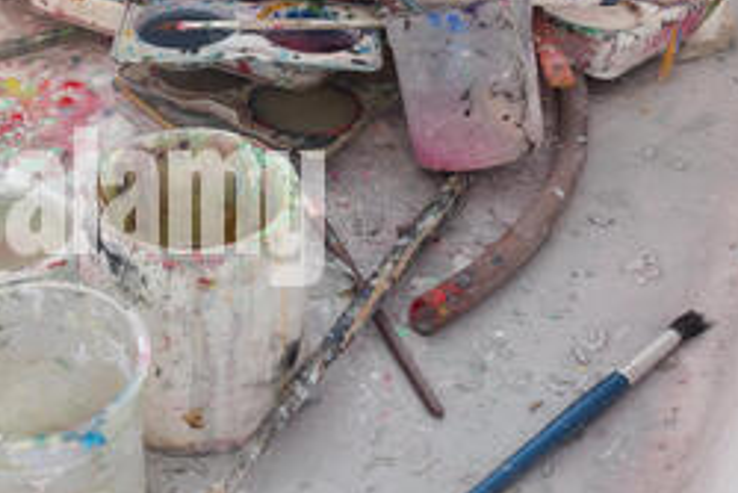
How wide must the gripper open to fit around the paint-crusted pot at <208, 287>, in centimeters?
6.9cm

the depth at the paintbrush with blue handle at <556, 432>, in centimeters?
55.9cm

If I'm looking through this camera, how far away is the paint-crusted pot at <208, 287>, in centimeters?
52.4cm

